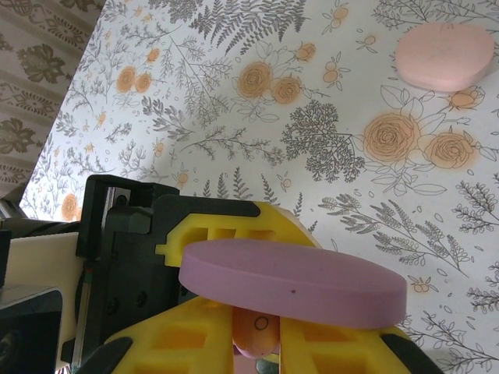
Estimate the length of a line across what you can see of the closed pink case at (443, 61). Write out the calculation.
True size ≈ 4.5 cm
Opposite edges: (441, 91), (447, 22)
Size in pixels = √((447 − 441)² + (91 − 22)²) = 69 px
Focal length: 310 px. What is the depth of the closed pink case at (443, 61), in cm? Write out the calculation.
Depth = focal length × true size / size in pixels = 310 × 4.5 / 69 = 20.2 cm
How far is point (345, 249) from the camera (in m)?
0.24
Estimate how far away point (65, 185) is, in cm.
45.9
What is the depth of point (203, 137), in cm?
33.3
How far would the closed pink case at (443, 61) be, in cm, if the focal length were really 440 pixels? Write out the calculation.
Depth = focal length × true size / size in pixels = 440 × 4.5 / 69 = 28.7 cm
